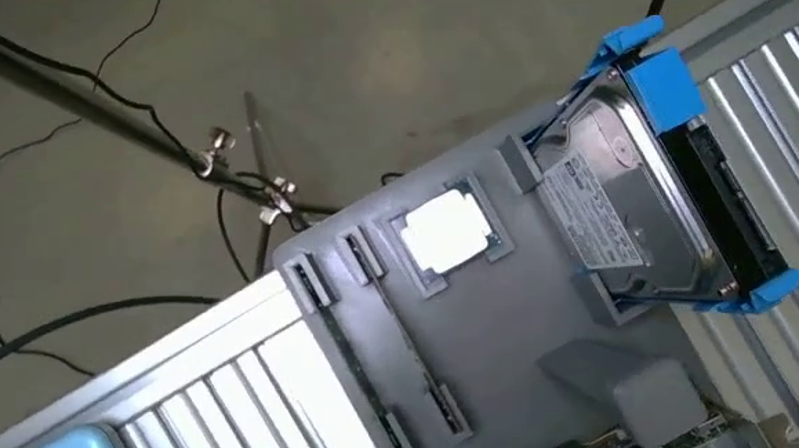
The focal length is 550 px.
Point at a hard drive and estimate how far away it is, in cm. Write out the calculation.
Position in the image: (625, 190)
Opposite edges: (582, 91), (704, 301)
Apparent span = sqrt((704 - 582)^2 + (301 - 91)^2) = 243 px
Real span: about 10.0 cm
Depth = focal length * real span / apparent span = 550 * 10.0 / 243 = 22.6 cm
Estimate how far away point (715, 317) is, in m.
0.348
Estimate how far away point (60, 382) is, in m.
1.205
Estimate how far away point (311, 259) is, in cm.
33.9
